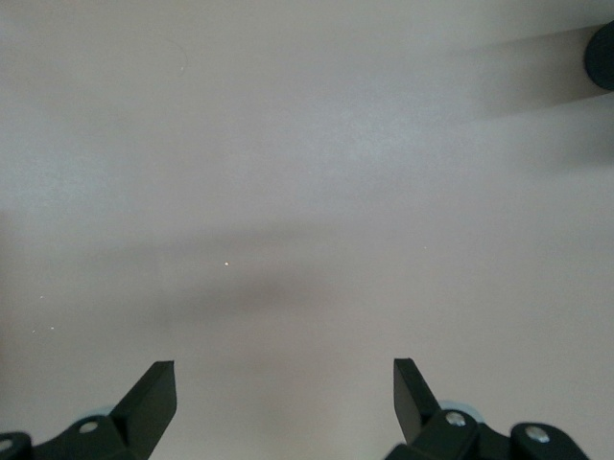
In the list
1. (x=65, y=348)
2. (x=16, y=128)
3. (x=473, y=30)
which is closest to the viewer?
(x=473, y=30)

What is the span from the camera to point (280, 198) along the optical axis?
57.5 cm

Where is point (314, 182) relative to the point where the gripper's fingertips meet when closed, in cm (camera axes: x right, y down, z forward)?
(1.8, -13.5, 40.6)

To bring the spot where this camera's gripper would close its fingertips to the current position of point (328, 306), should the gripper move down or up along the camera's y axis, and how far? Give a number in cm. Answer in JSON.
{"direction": "down", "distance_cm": 6.0}

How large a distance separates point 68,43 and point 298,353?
0.595m

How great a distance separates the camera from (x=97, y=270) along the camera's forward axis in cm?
59.9

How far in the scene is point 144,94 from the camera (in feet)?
1.830

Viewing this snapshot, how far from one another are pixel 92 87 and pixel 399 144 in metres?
0.473

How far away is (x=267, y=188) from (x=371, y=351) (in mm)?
313

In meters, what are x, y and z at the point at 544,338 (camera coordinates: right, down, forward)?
(0.380, 0.174, 0.595)

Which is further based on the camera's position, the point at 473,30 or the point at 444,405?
the point at 444,405

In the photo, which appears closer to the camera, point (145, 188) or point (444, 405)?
point (145, 188)

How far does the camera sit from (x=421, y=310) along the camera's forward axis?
1.948 ft

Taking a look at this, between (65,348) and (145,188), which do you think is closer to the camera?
(145,188)

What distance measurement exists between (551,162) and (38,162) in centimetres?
79.0

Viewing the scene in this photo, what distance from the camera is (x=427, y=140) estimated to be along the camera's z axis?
0.557 meters

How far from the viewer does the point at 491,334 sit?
59.7 centimetres

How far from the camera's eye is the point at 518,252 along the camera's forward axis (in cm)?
57.6

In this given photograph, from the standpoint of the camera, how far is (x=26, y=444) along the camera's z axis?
0.324 ft

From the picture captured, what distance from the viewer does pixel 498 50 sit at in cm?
53.6

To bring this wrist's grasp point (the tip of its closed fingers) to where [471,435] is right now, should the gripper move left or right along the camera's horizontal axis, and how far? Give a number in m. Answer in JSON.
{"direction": "right", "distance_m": 0.054}

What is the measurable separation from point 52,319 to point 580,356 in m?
0.872

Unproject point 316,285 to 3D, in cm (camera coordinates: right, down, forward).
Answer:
(1.1, 8.5, 59.3)

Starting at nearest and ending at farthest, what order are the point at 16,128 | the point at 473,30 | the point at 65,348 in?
the point at 473,30 → the point at 16,128 → the point at 65,348

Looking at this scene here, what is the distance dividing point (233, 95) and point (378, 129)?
22.3 cm

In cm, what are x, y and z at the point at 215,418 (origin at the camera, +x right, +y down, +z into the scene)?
(-16.1, 32.0, 63.1)

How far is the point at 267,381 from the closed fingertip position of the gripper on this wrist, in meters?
0.497
